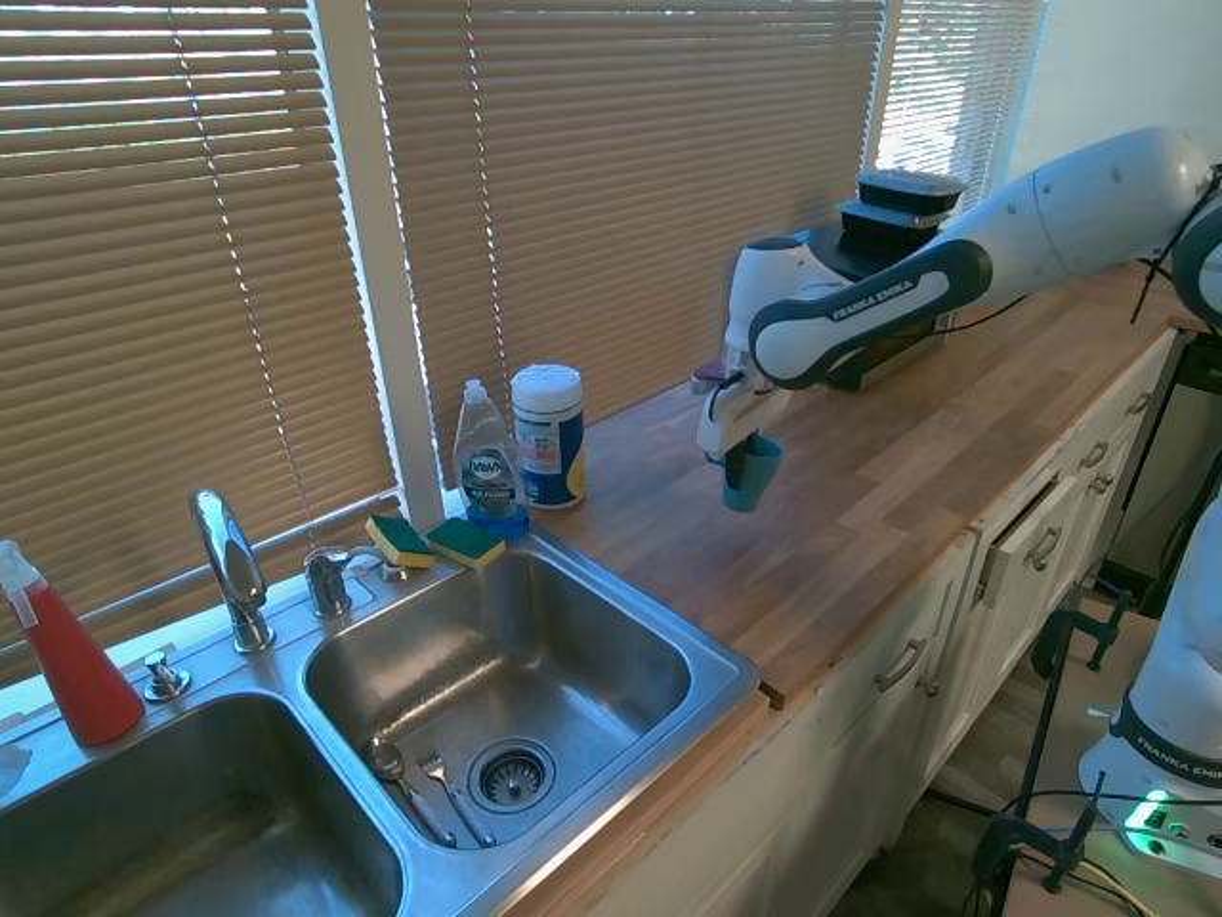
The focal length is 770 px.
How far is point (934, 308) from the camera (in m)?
0.731
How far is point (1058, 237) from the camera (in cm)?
67.5
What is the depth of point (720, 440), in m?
0.956
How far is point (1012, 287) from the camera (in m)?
0.719
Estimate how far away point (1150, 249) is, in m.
0.667
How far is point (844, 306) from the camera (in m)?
0.772
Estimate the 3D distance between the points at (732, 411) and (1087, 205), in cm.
42.1
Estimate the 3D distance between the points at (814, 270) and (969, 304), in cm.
19.9
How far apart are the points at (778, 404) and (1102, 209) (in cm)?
47.3
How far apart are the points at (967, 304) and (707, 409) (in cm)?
32.3
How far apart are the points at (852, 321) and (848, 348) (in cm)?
2.8
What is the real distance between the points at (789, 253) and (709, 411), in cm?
20.6
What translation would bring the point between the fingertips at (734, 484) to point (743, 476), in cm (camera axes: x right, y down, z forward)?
1.1, -1.1, -1.4
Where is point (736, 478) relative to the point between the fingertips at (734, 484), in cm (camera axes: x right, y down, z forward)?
0.0, -0.9, -1.9
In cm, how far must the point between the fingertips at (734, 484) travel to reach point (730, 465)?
3.9
